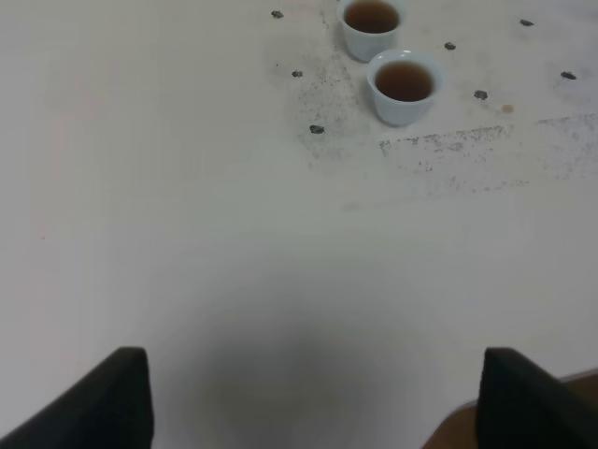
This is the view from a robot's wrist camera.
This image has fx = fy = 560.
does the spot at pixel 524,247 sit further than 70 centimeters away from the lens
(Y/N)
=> N
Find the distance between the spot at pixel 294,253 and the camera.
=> ~36.0 centimeters
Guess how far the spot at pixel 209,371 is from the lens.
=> ~31.4 centimeters
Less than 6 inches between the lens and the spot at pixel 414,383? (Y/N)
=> N
